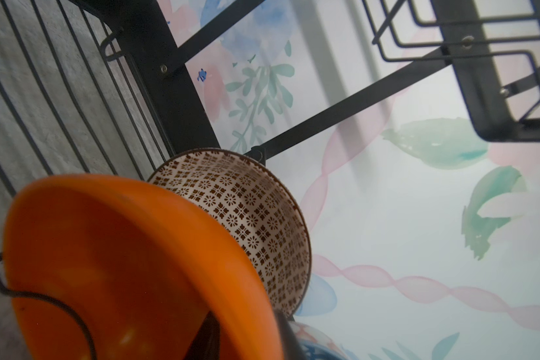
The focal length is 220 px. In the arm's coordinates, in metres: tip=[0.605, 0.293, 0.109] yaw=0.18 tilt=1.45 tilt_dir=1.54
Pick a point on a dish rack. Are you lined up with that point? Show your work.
Dish rack: pixel (138, 46)
Spot straight below the gripper: (126, 351)
Error right in the picture ≈ -0.103 m (as if seen from straight overhead; perspective puts the point's pixel right of the landing spot)
Error up in the picture ≈ 0.187 m
Picture right, in the arm's axes = (cos(yaw), sin(yaw)) = (cos(0.18), sin(0.18)) = (0.984, 0.179)
Picture up, in the arm's axes = (-sin(yaw), cos(yaw)) = (-0.179, 0.984)
Move = error right × picture right + error up × picture up = -0.103 × (0.984, 0.179) + 0.187 × (-0.179, 0.984) = (-0.135, 0.166) m
Goal = tip + move = (0.605, 0.293) + (-0.135, 0.166) = (0.470, 0.459) m
Length of the move = √((-0.135)² + 0.166²) = 0.214 m
Lined up (within 0.02 m)? 0.214 ≥ 0.02, so no
